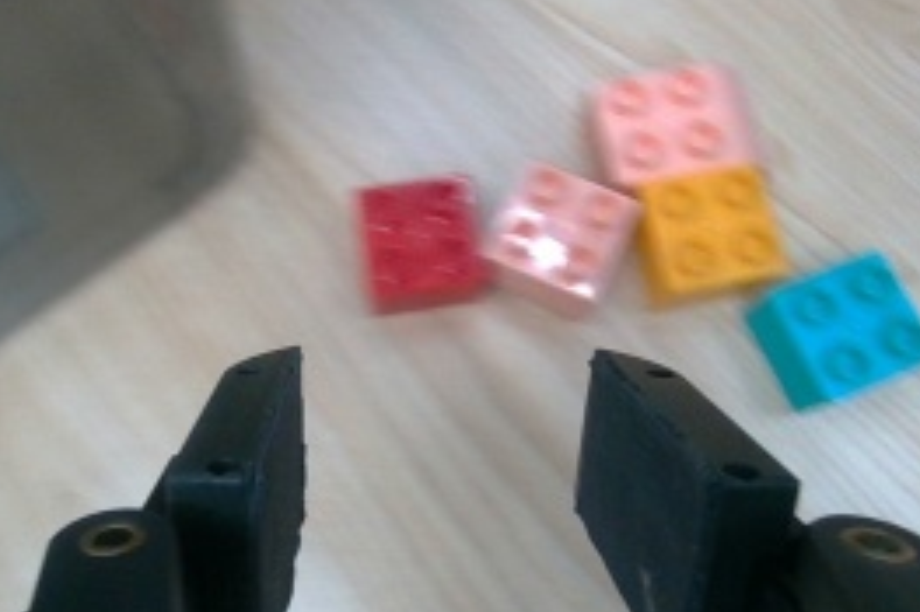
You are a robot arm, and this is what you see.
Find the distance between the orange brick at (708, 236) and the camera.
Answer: 7.9 inches
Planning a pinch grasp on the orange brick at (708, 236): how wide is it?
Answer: 1.3 inches
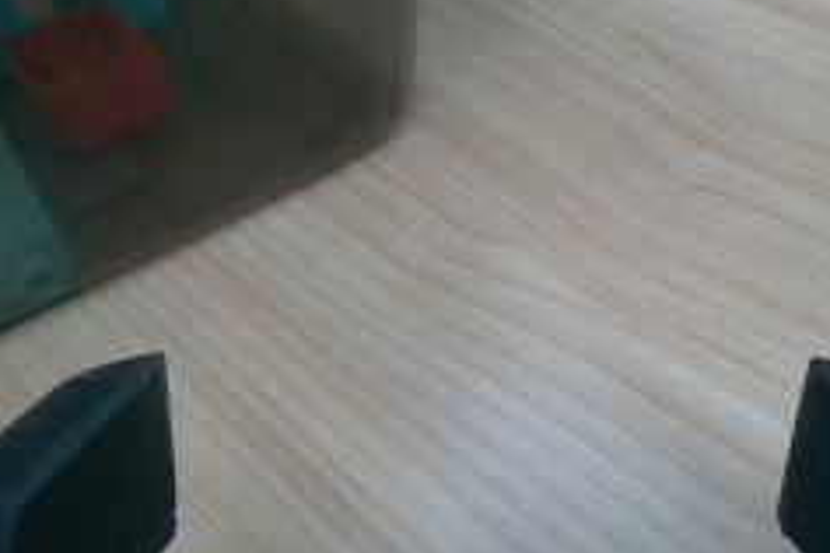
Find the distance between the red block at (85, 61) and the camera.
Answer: 5.7 inches
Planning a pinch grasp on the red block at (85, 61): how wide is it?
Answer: 0.9 inches
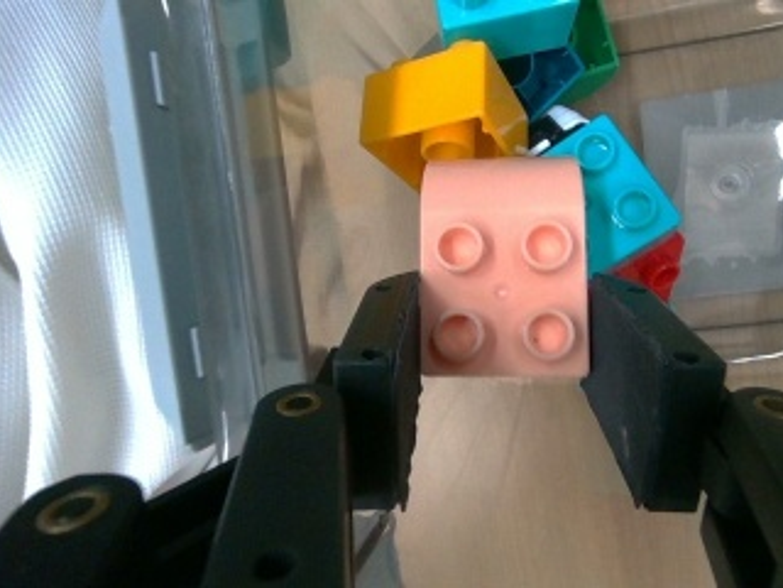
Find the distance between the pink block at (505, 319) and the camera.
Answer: 4.1 inches
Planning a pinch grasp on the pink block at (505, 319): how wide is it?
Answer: 1.2 inches
